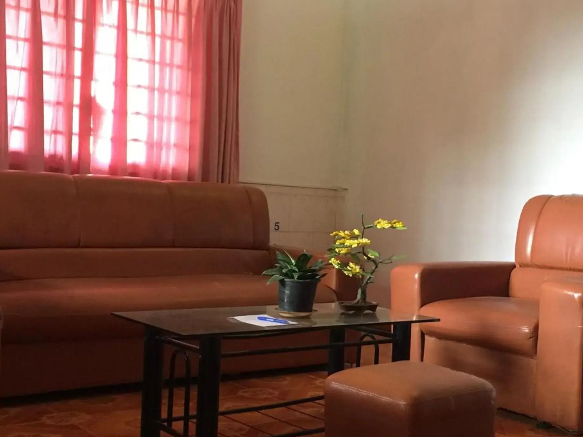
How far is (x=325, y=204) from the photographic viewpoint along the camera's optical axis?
589 cm

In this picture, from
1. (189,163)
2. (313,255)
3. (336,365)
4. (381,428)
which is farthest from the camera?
(189,163)

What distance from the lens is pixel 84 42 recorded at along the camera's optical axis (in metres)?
4.61

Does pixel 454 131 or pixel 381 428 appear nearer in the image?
pixel 381 428

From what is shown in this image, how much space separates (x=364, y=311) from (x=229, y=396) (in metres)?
0.79

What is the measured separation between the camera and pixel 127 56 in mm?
4784

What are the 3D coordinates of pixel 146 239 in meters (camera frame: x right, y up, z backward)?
(-0.76, -0.11, -4.22)

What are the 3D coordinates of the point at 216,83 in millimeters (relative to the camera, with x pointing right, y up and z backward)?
(-480, 873, -5160)

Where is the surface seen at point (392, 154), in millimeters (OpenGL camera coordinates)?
(719, 455, -5573)

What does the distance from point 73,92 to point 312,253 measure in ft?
5.53

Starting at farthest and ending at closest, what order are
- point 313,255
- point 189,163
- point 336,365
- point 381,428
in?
point 189,163
point 313,255
point 336,365
point 381,428

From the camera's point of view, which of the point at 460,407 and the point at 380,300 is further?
the point at 380,300

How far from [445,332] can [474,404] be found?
1.21 metres

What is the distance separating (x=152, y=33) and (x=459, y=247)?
233 centimetres

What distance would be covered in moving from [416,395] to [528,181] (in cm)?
271

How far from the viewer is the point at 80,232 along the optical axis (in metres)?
4.01

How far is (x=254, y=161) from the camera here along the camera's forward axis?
5533mm

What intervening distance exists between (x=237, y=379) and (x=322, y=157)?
2.47 meters

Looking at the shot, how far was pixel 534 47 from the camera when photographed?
4549 mm

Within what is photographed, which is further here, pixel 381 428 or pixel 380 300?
pixel 380 300

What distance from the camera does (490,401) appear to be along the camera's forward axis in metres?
2.30

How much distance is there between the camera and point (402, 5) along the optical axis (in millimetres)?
5539

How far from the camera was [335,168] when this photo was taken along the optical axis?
5.96 metres
